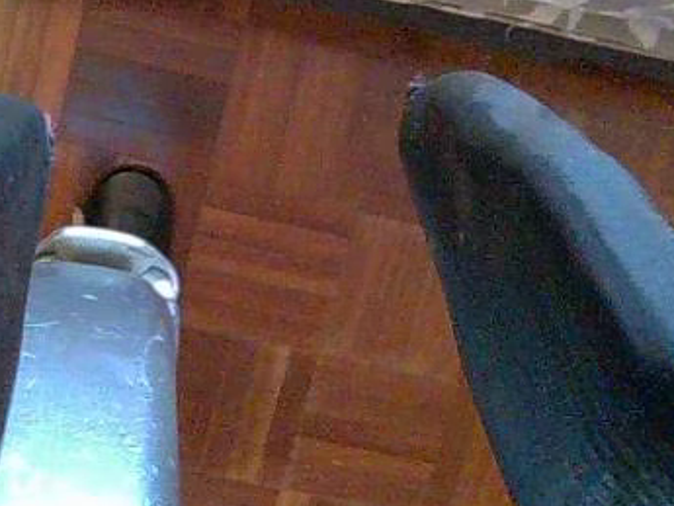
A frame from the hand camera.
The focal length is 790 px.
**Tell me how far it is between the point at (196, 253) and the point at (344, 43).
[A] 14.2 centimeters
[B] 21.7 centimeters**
[B] 21.7 centimeters

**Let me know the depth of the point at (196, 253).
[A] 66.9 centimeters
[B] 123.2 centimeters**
[A] 66.9 centimeters

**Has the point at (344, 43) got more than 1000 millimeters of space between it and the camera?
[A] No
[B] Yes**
[A] No

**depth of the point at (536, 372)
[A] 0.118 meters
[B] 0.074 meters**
[B] 0.074 meters

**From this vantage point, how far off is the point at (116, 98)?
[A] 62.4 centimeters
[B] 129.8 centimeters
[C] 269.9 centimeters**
[A] 62.4 centimeters

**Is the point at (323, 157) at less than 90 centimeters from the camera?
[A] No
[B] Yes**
[B] Yes

